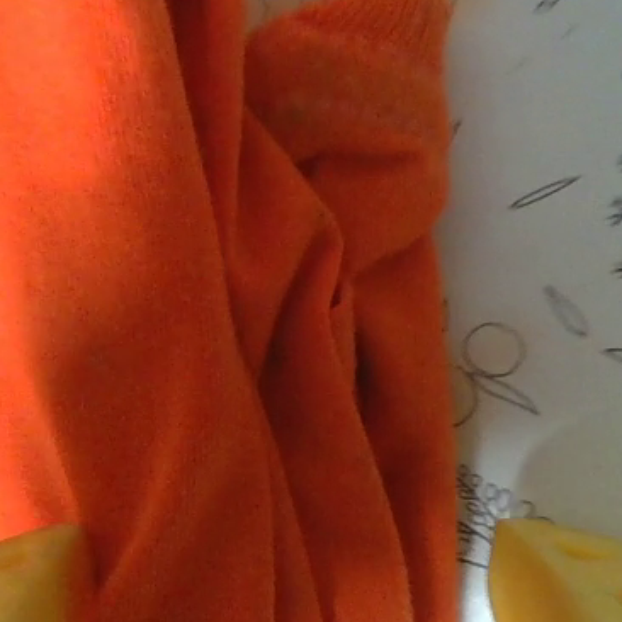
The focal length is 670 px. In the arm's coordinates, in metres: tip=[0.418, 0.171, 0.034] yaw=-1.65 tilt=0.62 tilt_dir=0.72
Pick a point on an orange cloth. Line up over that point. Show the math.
Orange cloth: pixel (84, 254)
Where the gripper would land: (292, 553)
Gap right in the image ~ -0.019 m
Gap up in the image ~ 0.042 m
Image right, in the arm's axes = (cos(yaw), sin(yaw)) = (cos(-1.65), sin(-1.65)) = (-0.079, -0.997)
Image up, in the arm's axes = (-sin(yaw), cos(yaw)) = (0.997, -0.079)
Move = gap right * image right + gap up * image up = -0.019 * (-0.079, -0.997) + 0.042 * (0.997, -0.079) = (0.043, 0.016) m
Target = tip + move = (0.418, 0.171) + (0.043, 0.016) = (0.461, 0.187) m
Distance to move = sqrt(0.043**2 + 0.016**2) = 0.046 m
Already lined up (within 0.02 m)? 0.046 >= 0.02, so no
